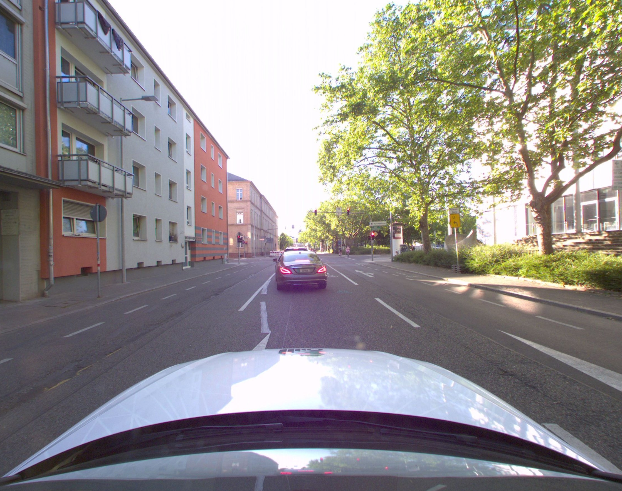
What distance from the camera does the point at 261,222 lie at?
59945 mm

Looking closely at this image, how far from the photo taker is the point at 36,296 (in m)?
8.36

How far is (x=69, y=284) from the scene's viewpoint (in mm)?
9636

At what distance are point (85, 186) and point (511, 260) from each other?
678 inches

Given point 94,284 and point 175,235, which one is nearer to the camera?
point 94,284

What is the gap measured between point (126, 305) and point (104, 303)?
49.1 inches

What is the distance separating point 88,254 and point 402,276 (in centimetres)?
1441

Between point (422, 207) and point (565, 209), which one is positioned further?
point (565, 209)

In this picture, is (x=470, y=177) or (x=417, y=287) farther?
(x=470, y=177)

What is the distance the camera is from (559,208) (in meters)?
27.1

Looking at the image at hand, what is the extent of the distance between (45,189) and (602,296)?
17009 millimetres

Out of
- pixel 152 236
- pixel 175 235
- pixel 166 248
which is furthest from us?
pixel 175 235

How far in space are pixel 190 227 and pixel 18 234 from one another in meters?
12.7

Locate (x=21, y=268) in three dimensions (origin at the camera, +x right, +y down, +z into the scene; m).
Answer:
(-9.02, 0.69, 7.93)

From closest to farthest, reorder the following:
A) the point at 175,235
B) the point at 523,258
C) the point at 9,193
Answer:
1. the point at 9,193
2. the point at 523,258
3. the point at 175,235

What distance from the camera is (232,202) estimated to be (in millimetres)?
47589

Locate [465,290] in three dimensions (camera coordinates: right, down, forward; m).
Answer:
(5.44, 1.56, 9.86)

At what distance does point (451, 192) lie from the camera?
20.8 meters

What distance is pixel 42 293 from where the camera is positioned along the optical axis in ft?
28.1

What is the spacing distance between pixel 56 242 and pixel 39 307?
269cm

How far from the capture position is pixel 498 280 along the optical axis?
36.8ft

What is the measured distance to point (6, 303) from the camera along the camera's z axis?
24.8 feet

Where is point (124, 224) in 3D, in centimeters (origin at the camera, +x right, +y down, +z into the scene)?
(-893, -98, 1243)
